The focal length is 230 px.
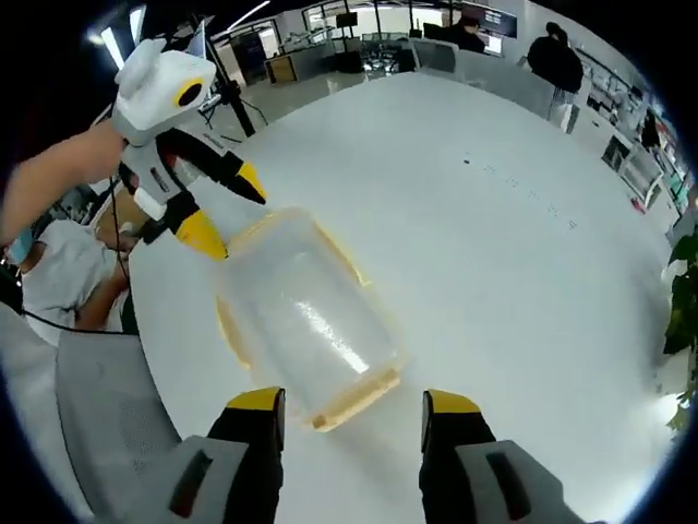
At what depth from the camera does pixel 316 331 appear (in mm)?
223

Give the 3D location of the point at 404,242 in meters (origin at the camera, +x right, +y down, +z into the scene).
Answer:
(0.061, -0.043, 0.252)

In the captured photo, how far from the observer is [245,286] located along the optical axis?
0.26 m

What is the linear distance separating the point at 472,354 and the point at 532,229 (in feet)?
0.64

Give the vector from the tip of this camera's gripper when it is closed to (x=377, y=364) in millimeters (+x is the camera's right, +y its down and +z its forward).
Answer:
(14, 20, 72)

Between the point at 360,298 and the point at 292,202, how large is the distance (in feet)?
0.59

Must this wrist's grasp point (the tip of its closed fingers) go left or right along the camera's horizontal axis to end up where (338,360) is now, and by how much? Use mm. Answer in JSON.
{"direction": "left", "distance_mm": 22}

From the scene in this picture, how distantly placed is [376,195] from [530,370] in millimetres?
281

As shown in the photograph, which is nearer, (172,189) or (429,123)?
(172,189)

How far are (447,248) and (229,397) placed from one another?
0.29 metres

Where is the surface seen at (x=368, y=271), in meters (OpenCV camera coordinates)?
(0.019, -0.011, 0.244)

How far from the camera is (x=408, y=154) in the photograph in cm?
32.8

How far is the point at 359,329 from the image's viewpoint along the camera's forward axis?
0.714 feet

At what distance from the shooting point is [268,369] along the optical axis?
0.697 feet

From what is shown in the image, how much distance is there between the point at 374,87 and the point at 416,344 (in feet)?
2.42

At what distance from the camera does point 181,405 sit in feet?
0.66

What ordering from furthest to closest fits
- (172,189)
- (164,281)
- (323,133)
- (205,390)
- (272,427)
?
(323,133) → (164,281) → (205,390) → (172,189) → (272,427)

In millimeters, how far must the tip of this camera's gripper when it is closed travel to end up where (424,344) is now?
93

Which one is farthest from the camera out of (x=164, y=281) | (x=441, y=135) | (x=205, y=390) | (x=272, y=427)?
(x=441, y=135)

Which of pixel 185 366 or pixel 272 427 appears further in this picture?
pixel 185 366

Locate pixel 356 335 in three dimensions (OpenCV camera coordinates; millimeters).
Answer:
(5, 52, 215)

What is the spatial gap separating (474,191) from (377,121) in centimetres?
27.0

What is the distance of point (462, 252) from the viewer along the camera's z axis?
235mm

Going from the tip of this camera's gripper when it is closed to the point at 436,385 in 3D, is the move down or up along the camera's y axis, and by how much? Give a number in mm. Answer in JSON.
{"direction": "down", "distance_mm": 39}

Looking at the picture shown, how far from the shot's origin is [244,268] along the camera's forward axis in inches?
10.79

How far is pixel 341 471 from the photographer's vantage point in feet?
0.52

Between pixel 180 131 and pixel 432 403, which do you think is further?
pixel 180 131
